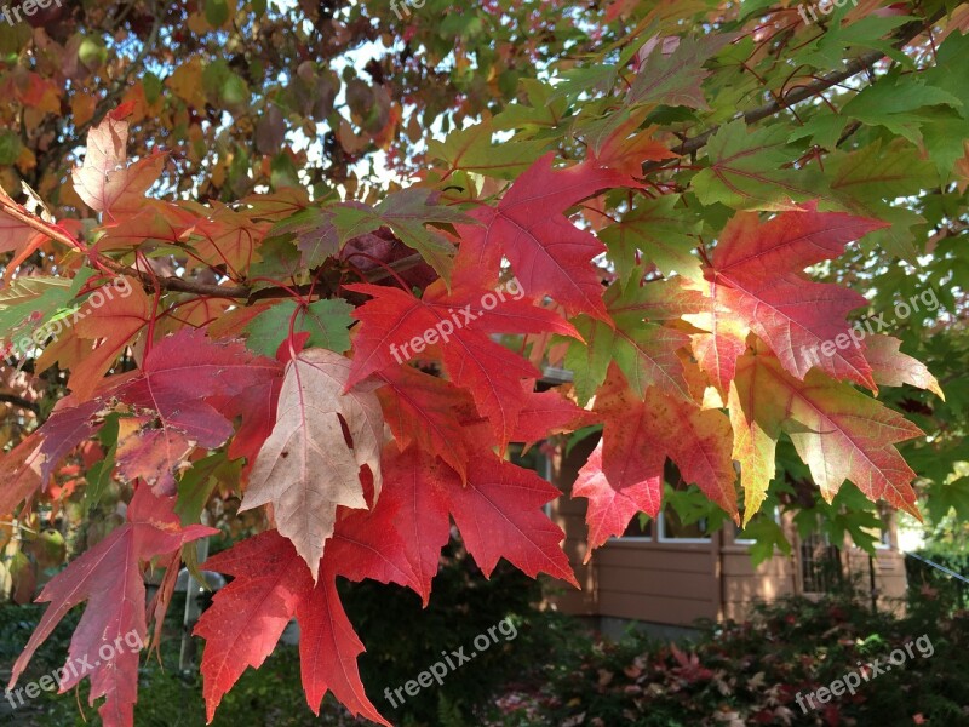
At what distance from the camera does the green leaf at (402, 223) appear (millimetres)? About 659 millimetres
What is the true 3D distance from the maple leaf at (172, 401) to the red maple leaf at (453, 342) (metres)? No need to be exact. About 0.15 metres
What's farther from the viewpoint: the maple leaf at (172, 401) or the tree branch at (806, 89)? The tree branch
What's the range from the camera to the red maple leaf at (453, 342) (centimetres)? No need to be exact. About 66 centimetres
